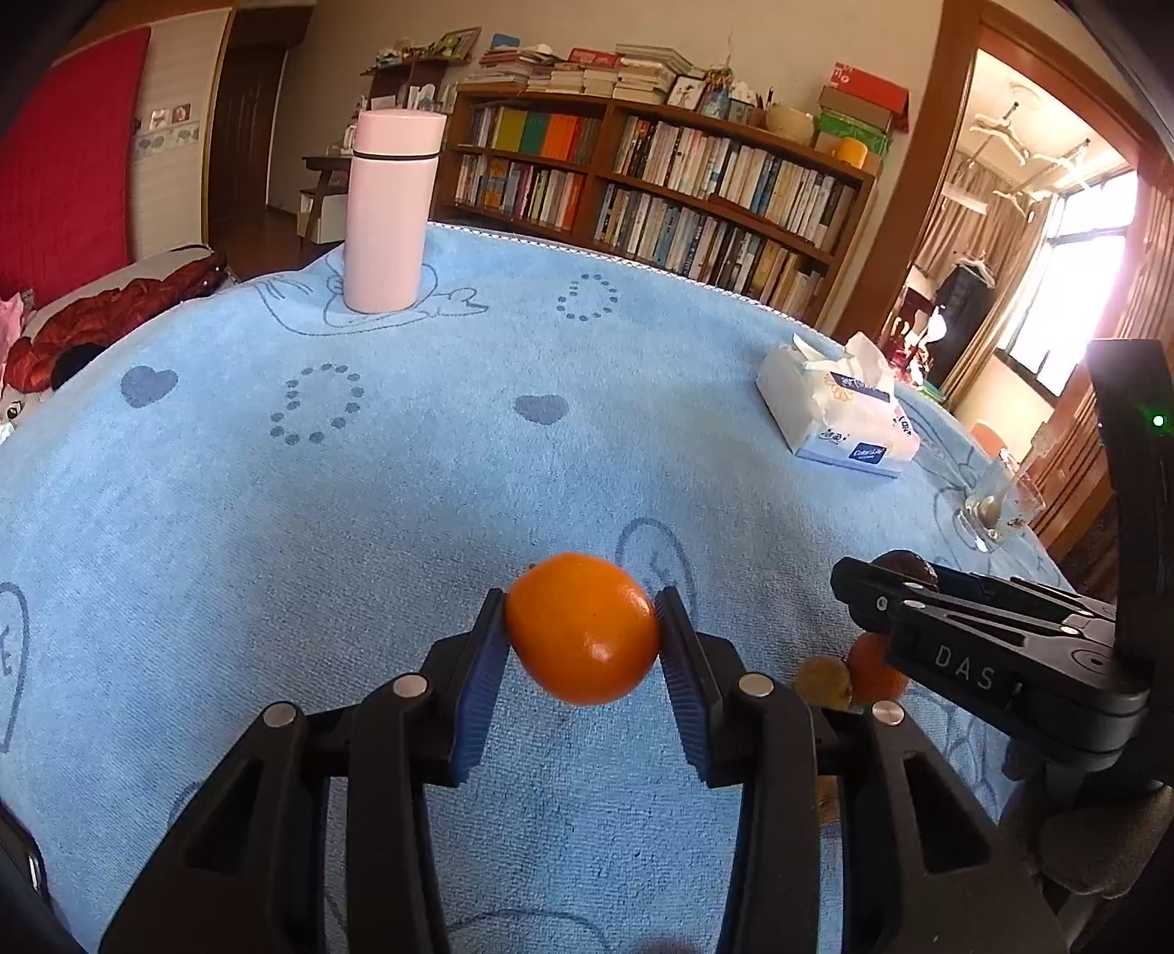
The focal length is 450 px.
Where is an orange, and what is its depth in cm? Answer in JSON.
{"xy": [580, 624], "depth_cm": 10.0}
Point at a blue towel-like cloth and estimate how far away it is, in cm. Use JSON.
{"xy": [279, 492], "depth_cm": 16.5}
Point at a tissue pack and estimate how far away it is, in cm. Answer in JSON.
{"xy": [837, 412], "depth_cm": 27.6}
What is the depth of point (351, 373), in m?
0.227
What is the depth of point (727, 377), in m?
0.344
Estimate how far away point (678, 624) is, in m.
0.100
